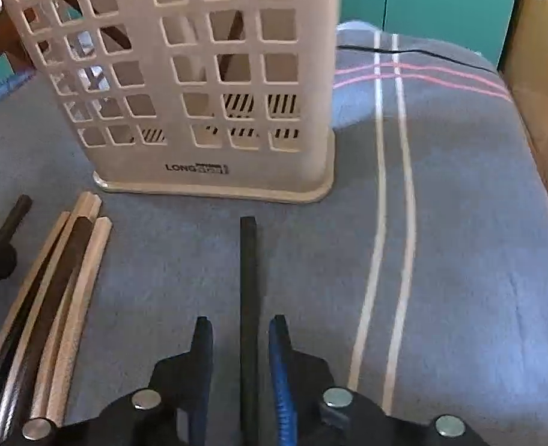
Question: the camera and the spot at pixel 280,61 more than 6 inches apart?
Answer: no

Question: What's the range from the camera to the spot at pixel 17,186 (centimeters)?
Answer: Roughly 19.5 centimeters from the viewpoint.

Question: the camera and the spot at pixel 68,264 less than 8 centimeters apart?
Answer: no

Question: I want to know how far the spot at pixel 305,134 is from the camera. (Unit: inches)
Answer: About 5.8 inches from the camera.

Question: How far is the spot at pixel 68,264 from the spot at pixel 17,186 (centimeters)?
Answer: Straight line: 8.8 centimeters.

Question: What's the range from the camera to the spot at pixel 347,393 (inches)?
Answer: Approximately 3.2 inches.

